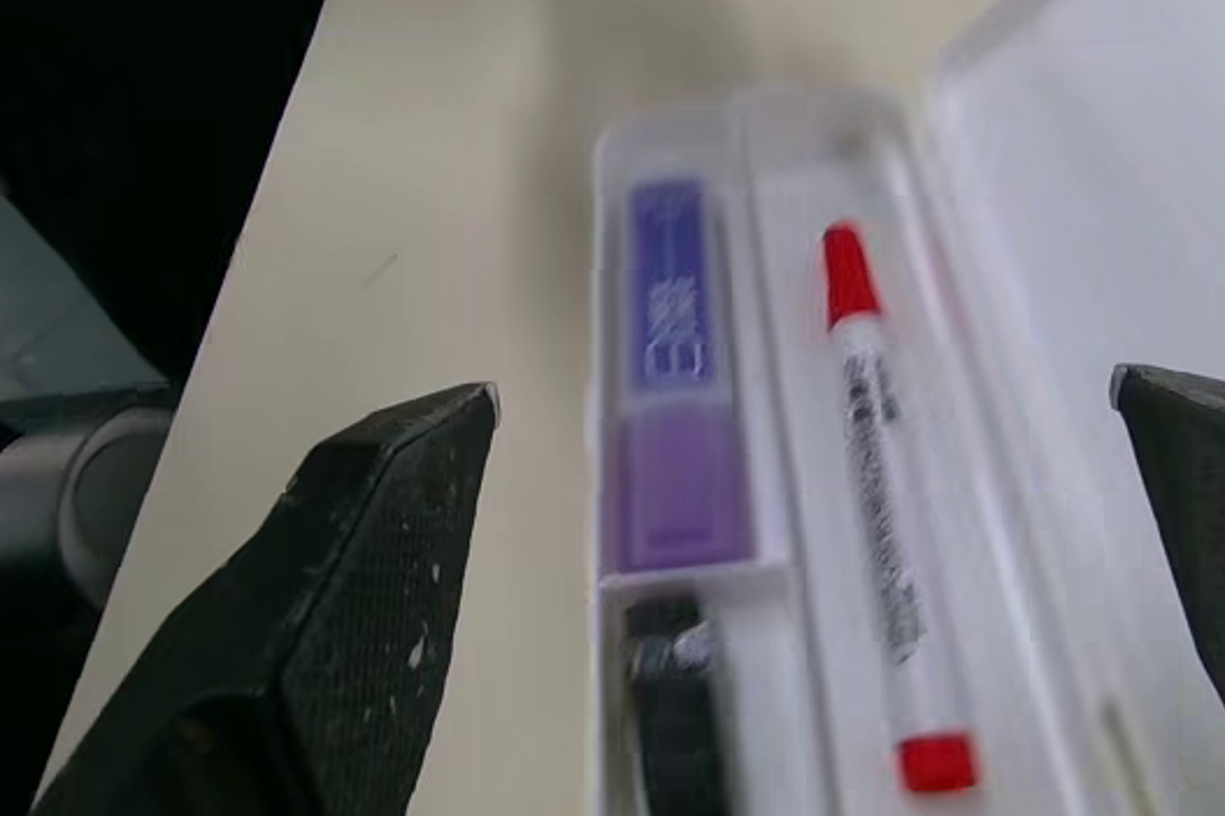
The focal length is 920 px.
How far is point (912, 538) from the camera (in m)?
0.192
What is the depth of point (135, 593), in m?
0.204
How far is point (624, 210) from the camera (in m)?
0.250
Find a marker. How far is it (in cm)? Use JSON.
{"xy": [926, 707], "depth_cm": 17.4}
